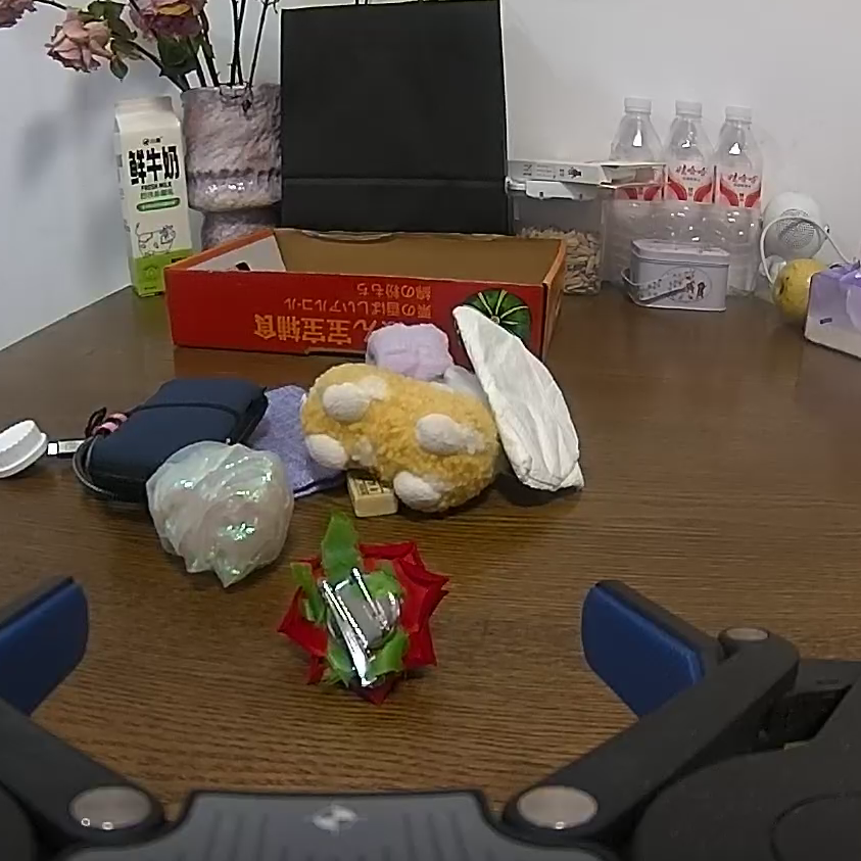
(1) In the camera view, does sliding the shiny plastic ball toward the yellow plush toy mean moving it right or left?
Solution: right
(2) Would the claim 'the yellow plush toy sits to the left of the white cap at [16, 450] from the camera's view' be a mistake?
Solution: yes
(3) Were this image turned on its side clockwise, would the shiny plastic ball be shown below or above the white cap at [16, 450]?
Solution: below
